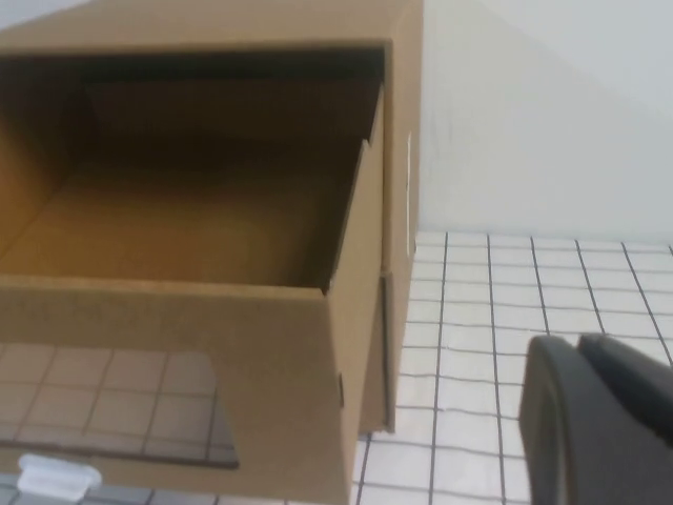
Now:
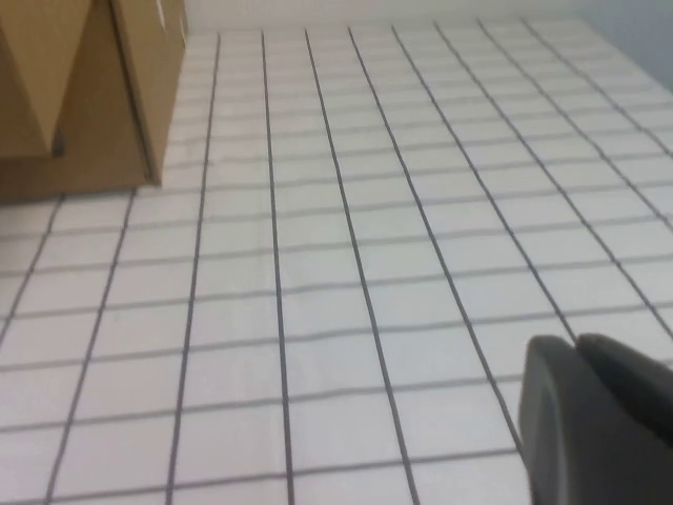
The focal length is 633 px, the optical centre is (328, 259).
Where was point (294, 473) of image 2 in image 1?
out of view
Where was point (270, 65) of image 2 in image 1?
[497, 290]
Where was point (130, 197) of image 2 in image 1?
[367, 440]
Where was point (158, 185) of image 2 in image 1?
[392, 432]
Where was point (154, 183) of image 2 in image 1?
[388, 429]
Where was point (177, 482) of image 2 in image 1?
out of view
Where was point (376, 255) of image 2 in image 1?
out of view
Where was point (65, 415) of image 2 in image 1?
out of view
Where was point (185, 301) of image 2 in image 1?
out of view
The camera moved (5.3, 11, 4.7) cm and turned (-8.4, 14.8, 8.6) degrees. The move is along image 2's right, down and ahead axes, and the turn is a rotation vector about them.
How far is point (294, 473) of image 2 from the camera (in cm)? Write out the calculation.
In image 1: out of view, so can't triangulate
Estimated depth ≈ 26.1 cm
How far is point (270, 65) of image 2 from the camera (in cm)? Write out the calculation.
In image 1: (497, 290)
Lens distortion: small
Corrected for the turn = (497, 290) rotated by (8.4, -14.8, -8.6) degrees = (326, 184)
Shift in y = 184 - 65 = 119 px
Pixels from centre = 184 - 259 = -75 px
Depth = (focal length × move down - pixels from centre × move ahead) / shift = (633 × 11 - (-75) × 4.7) / 119 = (6963 - (-352.5)) / 119 = 7315.5 / 119 = 61.5 cm
